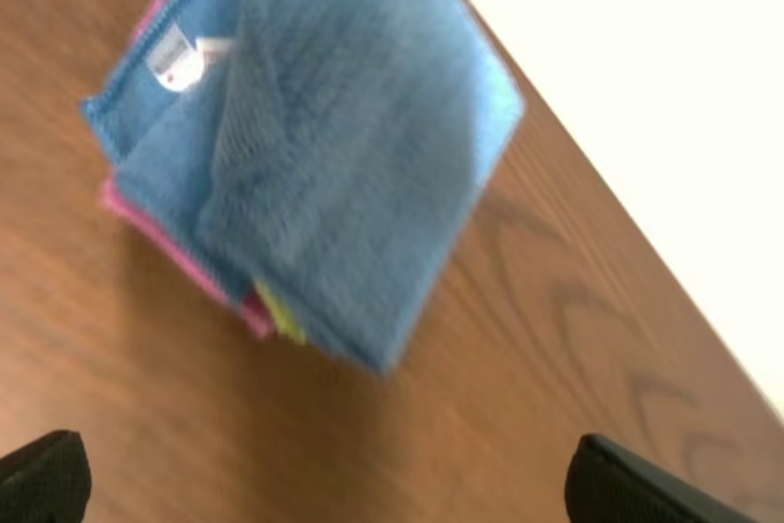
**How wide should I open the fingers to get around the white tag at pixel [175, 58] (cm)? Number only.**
1.6

